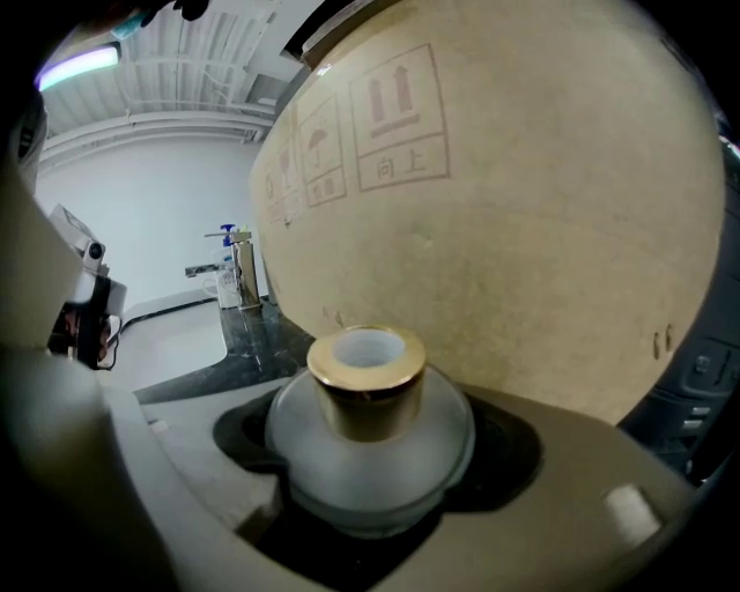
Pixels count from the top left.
The surface at (302, 179): more than 29 cm from the lens or not? True or false? False
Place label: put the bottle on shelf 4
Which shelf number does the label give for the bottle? The label says shelf 4.
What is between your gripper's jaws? A frosted, rounded bottle with a gold-coloured neck is between the jaws.
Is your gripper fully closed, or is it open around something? It is open around something rather than fully closed.
If I'm looking through this camera, how far away is the surface at (470, 333) (cm)? Leave out the unit. 8.0
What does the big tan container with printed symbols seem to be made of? It seems to be made of cardboard.
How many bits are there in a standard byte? Eight bits
Work out how far the brown box at (522, 230) is from the camera's viewpoint. (in cm) Leave out the unit. 5.0
